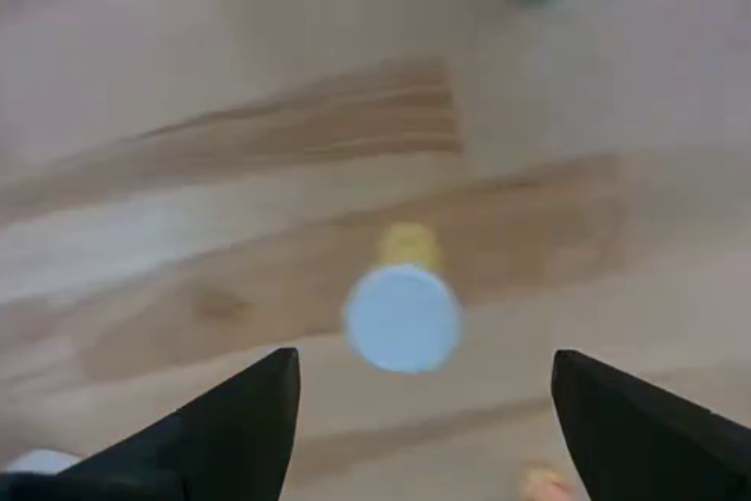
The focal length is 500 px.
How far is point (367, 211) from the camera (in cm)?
17.0
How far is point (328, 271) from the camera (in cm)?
17.9
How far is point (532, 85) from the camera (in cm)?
15.2
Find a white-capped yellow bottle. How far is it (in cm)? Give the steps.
Location: (404, 310)
Edges: (348, 297), (456, 297)
Apparent size = 456 - 348 = 108 px
Actual size: about 2.5 cm
Distance from the camera = focal length * actual size / apparent size = 500 * 2.5 / 108 = 11.6 cm
